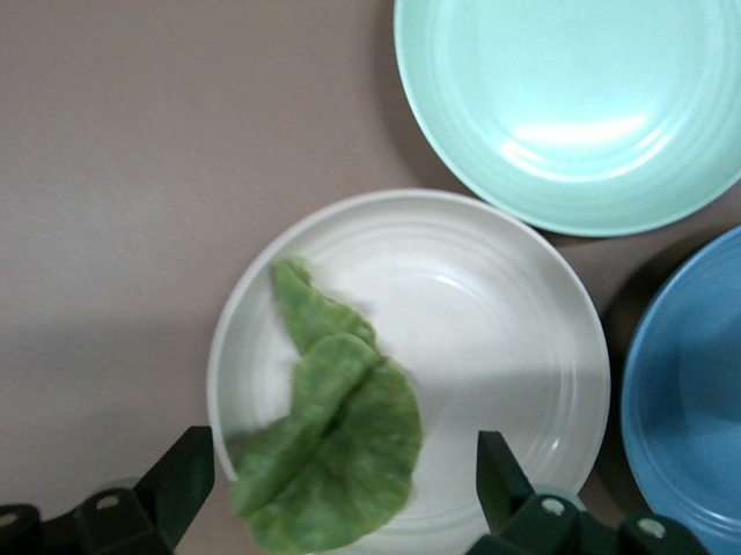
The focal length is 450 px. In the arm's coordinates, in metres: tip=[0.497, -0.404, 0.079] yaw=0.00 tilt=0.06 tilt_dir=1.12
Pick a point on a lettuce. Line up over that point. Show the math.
Lettuce: at (336, 439)
Going straight down, the gripper lands at: (351, 399)
Gap right in the picture ≈ -0.009 m
Gap up in the picture ≈ -0.023 m
Picture right, in the arm's axes = (cos(yaw), sin(yaw)) = (cos(0.00), sin(0.00)) = (1.000, 0.000)
Picture up, in the arm's axes = (-sin(yaw), cos(yaw)) = (0.000, 1.000)
Move = gap right × picture right + gap up × picture up = -0.009 × (1.000, 0.000) + (-0.023) × (0.000, 1.000) = (-0.009, -0.023) m
Goal = tip + move = (0.497, -0.404) + (-0.009, -0.023) = (0.488, -0.427) m
Distance to move = √((-0.009)² + (-0.023)²) = 0.025 m
Lined up before moving (within 0.02 m)? 0.025 ≥ 0.02, so no
